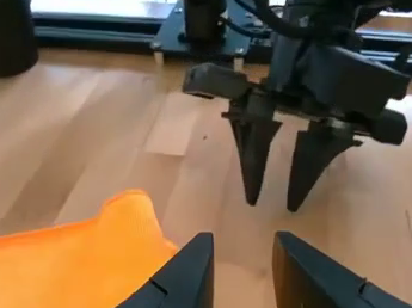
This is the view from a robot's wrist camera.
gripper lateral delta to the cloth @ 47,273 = left by 0.136 meters
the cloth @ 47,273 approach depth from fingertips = 0.167 meters
